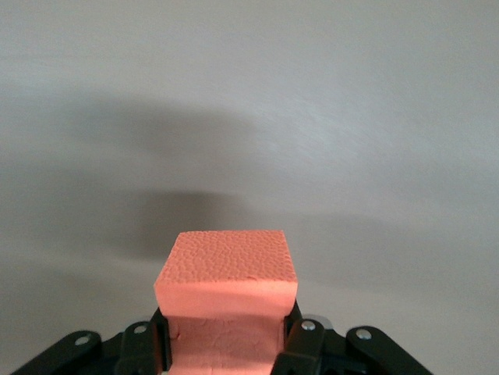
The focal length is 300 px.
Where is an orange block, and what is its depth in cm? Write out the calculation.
Location: (226, 285)
Edges: (158, 302), (293, 302)
Span in pixels = 293 - 158 = 135 px
True span: about 5.9 cm
Distance from the camera = focal length * true span / span in pixels = 300 * 5.9 / 135 = 13.1 cm
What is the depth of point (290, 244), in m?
0.291
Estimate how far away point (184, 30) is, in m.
0.247
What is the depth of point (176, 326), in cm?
13.4
